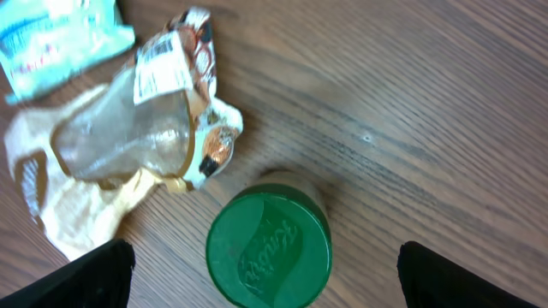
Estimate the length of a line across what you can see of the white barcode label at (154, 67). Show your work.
Physical span ≈ 3.6 cm
Opposite edges: (136, 73), (185, 59)
Span in the image = √((185 - 136)² + (73 - 59)²) = 51 px
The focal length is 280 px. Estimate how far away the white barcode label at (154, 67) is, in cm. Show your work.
Distance = focal length × physical span / span in the image = 280 × 3.6 / 51 = 19.8 cm
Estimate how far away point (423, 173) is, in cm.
20.9
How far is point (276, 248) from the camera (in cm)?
13.1
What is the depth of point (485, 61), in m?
0.199
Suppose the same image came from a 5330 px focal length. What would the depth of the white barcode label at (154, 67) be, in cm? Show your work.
Distance = focal length × physical span / span in the image = 5330 × 3.6 / 51 = 376.2 cm
